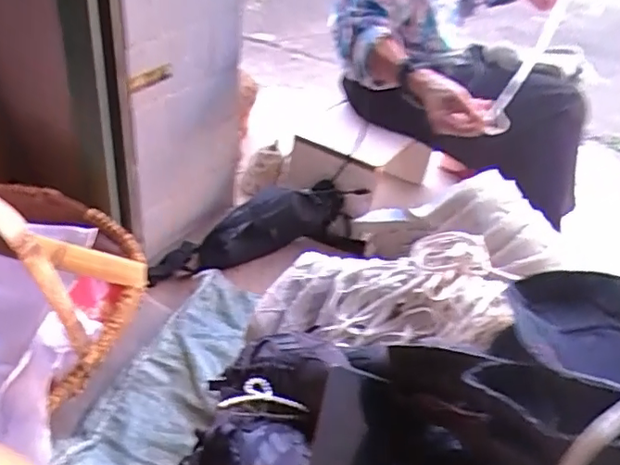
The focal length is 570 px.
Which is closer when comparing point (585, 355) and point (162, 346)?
point (585, 355)

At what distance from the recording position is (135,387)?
2.825 feet

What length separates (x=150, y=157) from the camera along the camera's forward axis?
1069 mm

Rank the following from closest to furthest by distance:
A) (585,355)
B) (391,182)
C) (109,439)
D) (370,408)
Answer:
(585,355) < (370,408) < (109,439) < (391,182)

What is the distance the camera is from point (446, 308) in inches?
34.72

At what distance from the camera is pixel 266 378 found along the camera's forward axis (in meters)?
0.741

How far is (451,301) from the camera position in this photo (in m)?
0.879

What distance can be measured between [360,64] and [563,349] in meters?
0.700

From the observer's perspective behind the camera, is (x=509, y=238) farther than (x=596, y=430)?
Yes

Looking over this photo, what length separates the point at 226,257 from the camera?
3.737 feet

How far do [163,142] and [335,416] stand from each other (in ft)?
1.994

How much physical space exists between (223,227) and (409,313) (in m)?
0.435

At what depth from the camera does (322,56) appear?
212.0 centimetres

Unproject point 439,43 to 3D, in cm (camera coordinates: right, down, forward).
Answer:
(25.4, -37.1, 113.9)

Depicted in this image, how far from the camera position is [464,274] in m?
0.895

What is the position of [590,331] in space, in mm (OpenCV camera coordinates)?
(254, 90, 534)

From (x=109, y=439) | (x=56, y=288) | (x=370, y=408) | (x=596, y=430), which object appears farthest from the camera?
(x=109, y=439)

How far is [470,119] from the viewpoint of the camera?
924 millimetres

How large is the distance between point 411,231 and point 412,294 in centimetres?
26.0

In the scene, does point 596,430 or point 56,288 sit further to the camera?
point 56,288

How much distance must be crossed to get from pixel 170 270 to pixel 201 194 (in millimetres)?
177

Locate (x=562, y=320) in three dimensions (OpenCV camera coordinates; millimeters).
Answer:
(236, 82, 551)

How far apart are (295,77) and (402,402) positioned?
1475 millimetres
